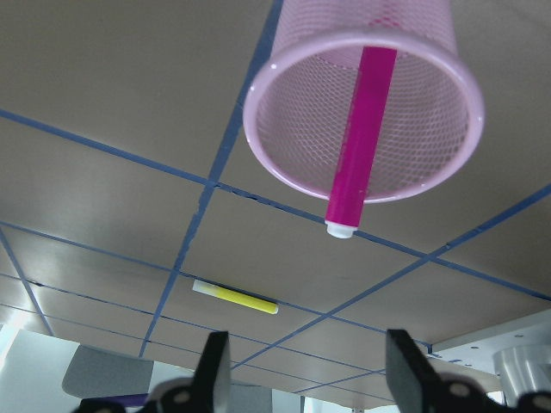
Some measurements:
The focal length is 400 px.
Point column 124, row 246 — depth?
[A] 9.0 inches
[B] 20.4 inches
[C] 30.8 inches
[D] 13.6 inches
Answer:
[B]
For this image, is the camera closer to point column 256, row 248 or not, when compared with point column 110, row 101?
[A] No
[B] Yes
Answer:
[A]
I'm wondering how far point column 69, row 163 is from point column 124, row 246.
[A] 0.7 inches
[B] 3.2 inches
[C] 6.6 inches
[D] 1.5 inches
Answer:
[C]
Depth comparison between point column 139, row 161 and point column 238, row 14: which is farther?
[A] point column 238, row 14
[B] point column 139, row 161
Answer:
[B]
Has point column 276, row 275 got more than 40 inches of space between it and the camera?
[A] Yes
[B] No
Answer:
[B]
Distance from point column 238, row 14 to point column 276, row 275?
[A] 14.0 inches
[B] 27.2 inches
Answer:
[A]
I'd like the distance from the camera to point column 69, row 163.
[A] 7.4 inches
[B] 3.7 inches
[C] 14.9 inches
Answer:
[C]
